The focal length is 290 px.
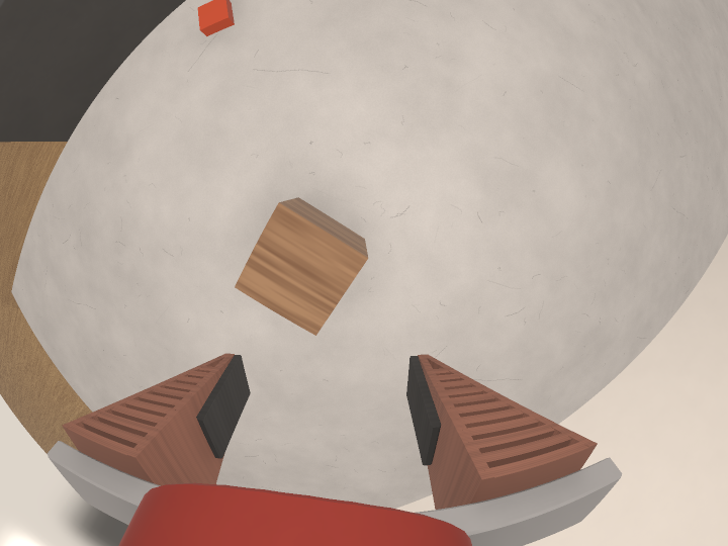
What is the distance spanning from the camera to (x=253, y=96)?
0.145 m

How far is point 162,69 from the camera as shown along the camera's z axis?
0.434 feet

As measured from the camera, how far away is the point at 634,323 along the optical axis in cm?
20.5

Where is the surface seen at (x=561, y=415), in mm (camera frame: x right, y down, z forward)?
(206, 148, 233)

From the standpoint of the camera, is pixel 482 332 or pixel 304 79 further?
pixel 482 332

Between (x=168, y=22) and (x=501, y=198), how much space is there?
0.265m

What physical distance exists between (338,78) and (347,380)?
0.200m

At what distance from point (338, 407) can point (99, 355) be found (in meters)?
0.240

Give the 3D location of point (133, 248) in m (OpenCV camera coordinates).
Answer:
(-0.168, -0.018, 0.169)

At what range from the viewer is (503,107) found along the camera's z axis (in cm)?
15.0

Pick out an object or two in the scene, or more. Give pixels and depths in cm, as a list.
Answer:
- block (302, 264): 12.9 cm

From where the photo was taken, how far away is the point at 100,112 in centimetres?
13.5

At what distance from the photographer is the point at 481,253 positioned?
179 mm

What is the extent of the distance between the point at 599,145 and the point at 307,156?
21.0cm

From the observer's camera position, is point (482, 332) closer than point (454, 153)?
No

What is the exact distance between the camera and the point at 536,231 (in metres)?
0.175

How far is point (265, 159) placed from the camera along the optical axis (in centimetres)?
15.7

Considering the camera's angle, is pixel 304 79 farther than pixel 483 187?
No
